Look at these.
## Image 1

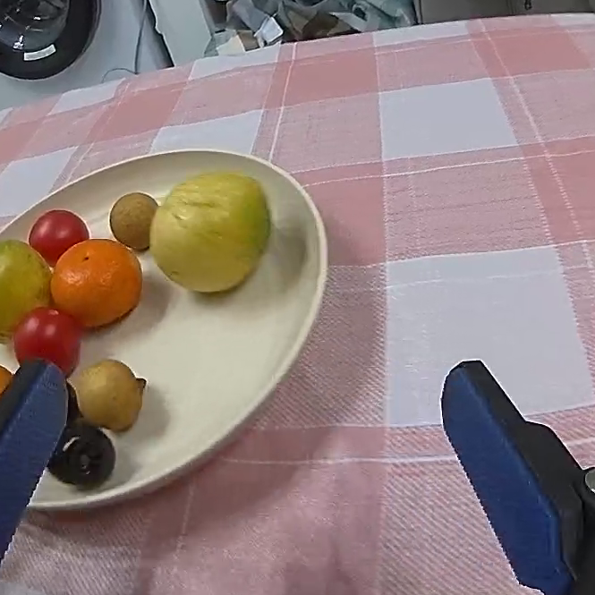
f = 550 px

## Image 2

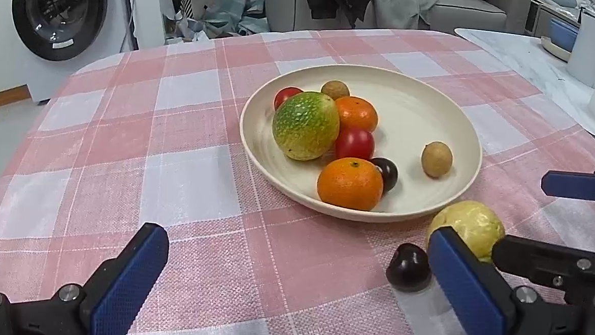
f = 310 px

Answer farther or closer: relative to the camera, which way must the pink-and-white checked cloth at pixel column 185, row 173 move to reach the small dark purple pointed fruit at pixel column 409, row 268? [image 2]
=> closer
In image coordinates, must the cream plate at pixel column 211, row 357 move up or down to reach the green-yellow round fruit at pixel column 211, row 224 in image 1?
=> up
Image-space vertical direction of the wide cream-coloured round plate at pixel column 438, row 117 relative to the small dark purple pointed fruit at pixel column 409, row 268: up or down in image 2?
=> up
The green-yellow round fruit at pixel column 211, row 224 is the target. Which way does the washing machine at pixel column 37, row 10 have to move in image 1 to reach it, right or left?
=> right
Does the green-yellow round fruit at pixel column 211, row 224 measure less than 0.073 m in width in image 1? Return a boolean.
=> true
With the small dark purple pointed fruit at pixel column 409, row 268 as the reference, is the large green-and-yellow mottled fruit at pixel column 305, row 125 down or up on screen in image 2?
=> up
